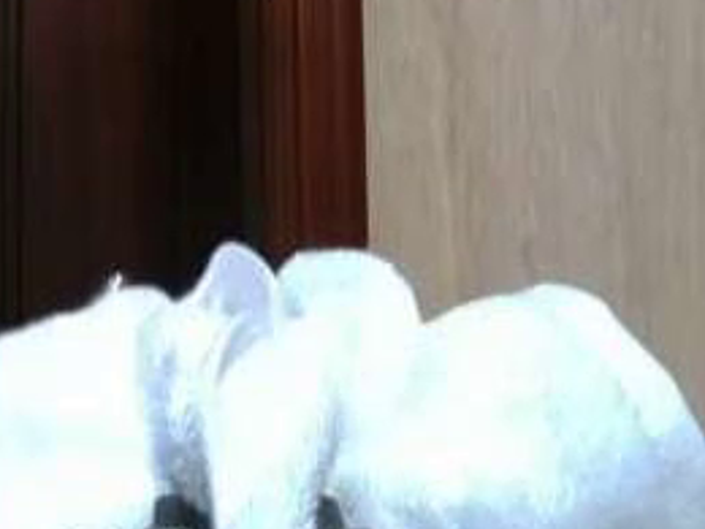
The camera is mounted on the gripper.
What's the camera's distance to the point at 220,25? 23 inches
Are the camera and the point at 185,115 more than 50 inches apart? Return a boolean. false
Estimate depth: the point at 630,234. 28 inches
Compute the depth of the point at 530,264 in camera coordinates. 26 inches
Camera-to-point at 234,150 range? 23 inches
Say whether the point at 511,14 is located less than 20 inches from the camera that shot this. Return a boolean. false
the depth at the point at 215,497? 8 inches
